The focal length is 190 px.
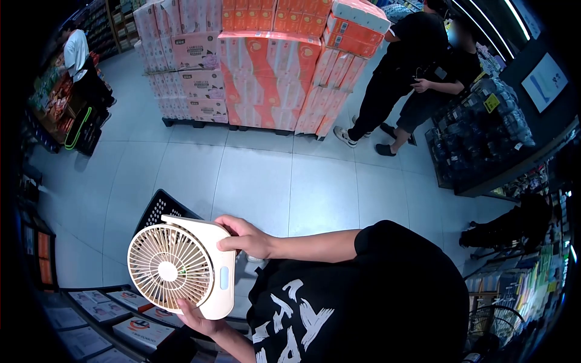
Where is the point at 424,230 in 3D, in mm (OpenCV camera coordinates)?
(1427, 551, 1765)

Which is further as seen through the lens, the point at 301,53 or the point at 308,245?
the point at 301,53

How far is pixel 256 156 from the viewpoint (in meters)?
1.59

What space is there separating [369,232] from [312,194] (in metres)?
1.25

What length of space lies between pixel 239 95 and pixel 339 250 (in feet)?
4.08

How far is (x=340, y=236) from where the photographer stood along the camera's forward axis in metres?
0.36

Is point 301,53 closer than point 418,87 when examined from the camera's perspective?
Yes

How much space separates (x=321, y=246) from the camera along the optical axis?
1.079 ft

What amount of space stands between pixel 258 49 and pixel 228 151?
947mm

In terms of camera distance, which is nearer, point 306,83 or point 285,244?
point 285,244

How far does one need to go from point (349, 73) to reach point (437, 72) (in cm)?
83.8

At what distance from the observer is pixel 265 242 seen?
0.30 m

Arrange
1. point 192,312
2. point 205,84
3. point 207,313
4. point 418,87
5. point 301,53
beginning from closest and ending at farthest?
1. point 192,312
2. point 207,313
3. point 301,53
4. point 418,87
5. point 205,84

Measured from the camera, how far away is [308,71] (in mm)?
1002

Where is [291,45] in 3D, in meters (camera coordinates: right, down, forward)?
(-0.056, -0.747, 0.813)

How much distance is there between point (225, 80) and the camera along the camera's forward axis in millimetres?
1055

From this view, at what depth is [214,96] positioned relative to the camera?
48.02 inches

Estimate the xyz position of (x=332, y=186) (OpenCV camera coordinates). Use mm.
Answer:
(271, 32, 1637)

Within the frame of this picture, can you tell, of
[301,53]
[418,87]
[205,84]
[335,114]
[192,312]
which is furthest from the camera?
[335,114]

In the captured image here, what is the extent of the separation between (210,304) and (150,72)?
159.1 centimetres

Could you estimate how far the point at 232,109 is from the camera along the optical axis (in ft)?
4.39

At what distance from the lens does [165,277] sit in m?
0.22

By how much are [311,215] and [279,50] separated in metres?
1.22
